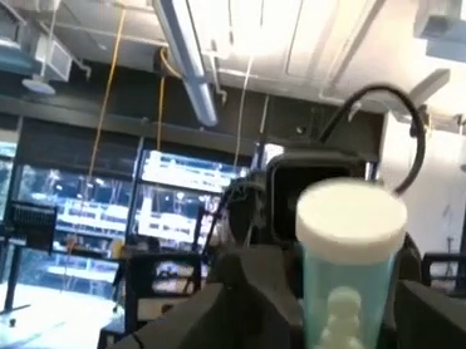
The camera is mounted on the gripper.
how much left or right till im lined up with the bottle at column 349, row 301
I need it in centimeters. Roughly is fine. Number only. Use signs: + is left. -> -1
